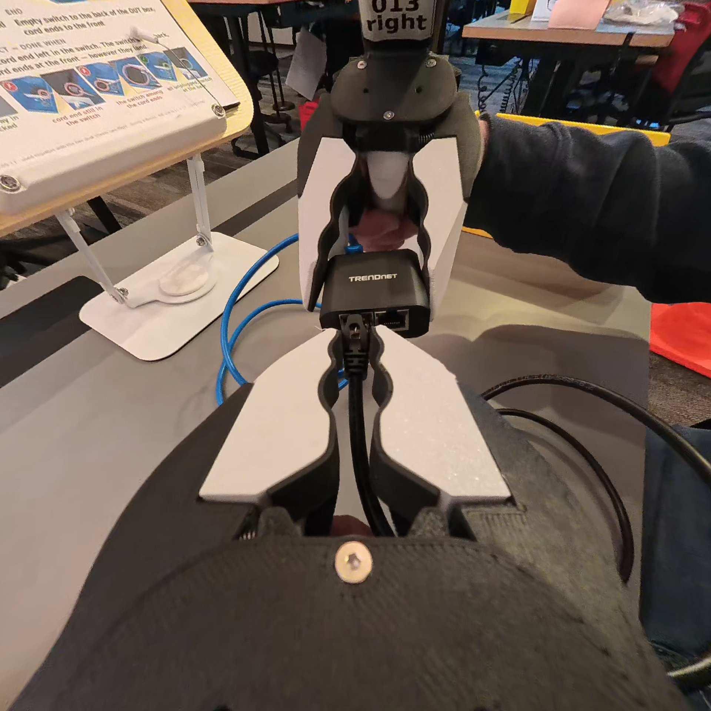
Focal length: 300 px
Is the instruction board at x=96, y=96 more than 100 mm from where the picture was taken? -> yes
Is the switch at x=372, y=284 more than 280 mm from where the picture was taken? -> no
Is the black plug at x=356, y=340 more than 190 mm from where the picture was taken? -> no
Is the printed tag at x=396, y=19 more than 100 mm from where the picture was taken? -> yes
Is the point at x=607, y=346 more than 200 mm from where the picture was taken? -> yes
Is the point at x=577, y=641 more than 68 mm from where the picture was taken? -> no
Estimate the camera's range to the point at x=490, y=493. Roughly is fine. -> 63 mm
